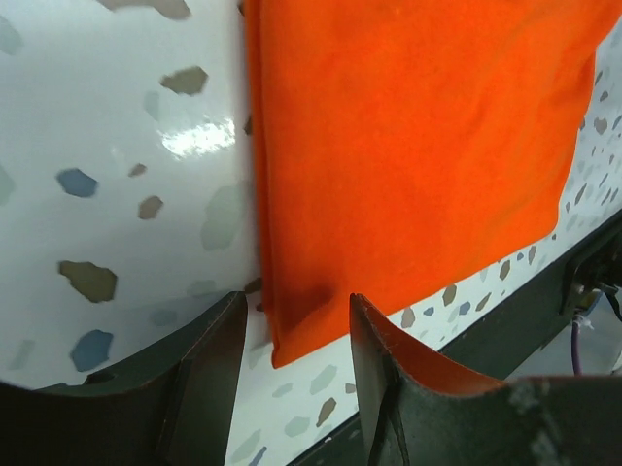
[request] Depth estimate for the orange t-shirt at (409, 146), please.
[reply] 0.157 m.
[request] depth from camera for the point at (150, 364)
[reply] 0.078 m.
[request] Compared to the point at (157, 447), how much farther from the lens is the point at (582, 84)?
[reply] 0.159 m.
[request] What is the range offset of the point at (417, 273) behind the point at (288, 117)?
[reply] 0.061 m.
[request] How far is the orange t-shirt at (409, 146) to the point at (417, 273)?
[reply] 0.062 m.
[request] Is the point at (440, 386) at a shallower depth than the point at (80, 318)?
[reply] Yep.
